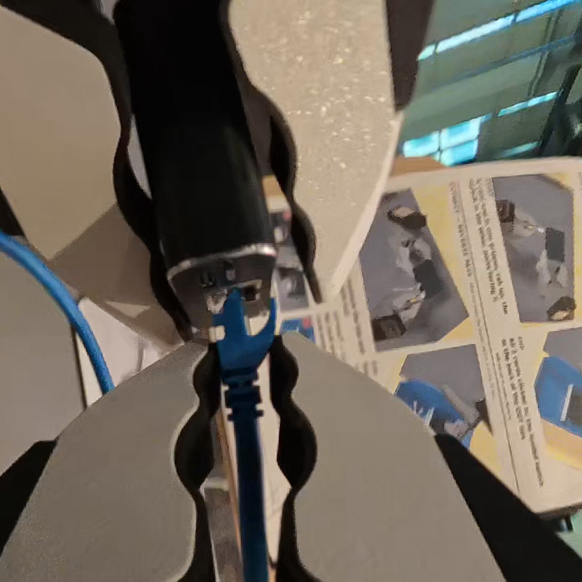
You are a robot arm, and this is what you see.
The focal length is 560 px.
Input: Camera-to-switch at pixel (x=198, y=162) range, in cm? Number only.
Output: 10.8
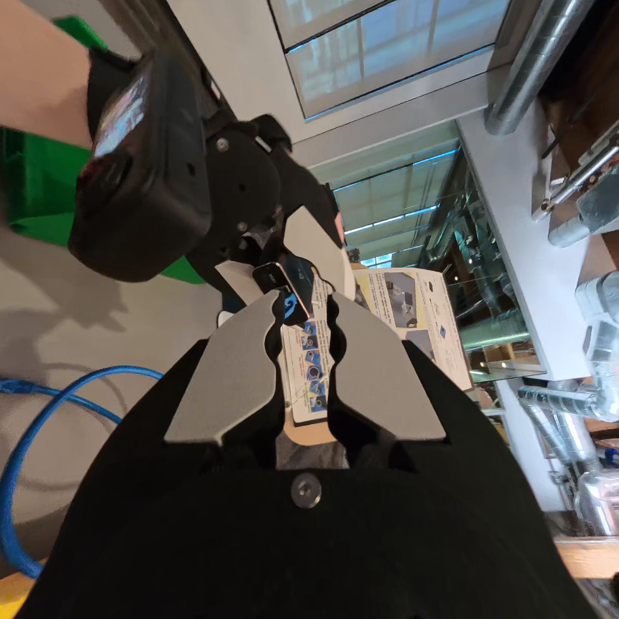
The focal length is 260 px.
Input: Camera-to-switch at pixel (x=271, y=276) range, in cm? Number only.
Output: 16.8
